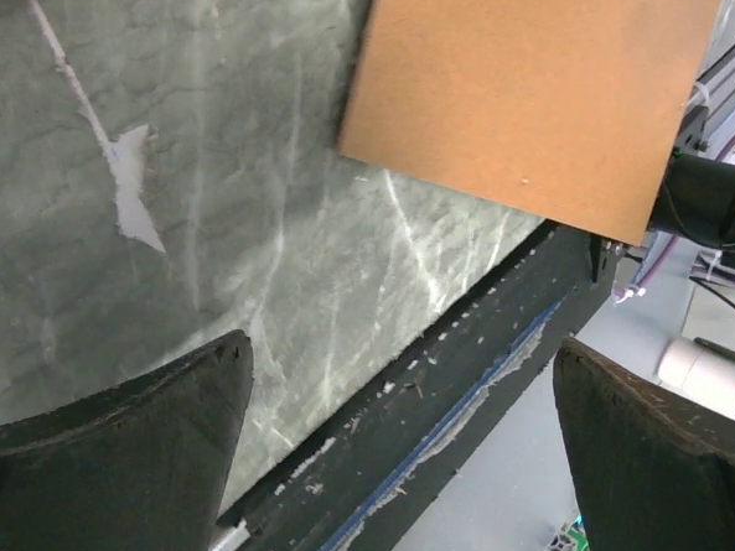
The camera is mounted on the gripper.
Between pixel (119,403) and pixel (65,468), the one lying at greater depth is pixel (119,403).
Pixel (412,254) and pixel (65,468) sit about 16.2 centimeters from each other.
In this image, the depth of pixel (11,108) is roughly 11.2 centimeters.
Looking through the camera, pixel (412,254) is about 22.2 centimeters away.
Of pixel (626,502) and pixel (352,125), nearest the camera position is pixel (626,502).
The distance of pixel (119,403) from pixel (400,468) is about 20.5 centimeters.
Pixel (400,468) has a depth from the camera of 27.6 centimeters.
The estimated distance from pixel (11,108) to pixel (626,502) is 13.8 centimeters.
